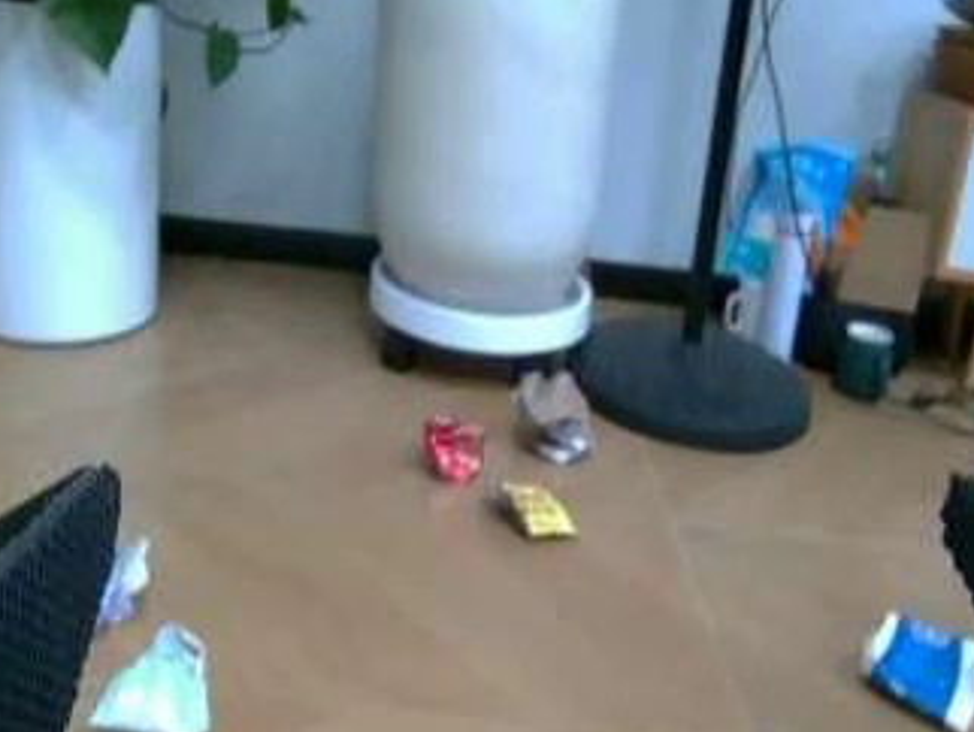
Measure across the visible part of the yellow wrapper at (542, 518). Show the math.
Physical span ≈ 9.8 cm
Edge pixels: (506, 482), (562, 538)
Span in the image = √((562 − 506)² + (538 − 482)²) = 79 px
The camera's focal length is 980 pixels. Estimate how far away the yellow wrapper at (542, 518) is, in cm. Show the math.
Distance from the camera = focal length × physical span ÷ span in the image = 980 × 9.8 ÷ 79 = 121.6 cm
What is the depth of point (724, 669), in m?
1.091
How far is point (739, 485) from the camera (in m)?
1.455
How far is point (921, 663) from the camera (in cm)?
105.2
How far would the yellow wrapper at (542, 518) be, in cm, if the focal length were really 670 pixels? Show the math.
Distance from the camera = focal length × physical span ÷ span in the image = 670 × 9.8 ÷ 79 = 83.1 cm
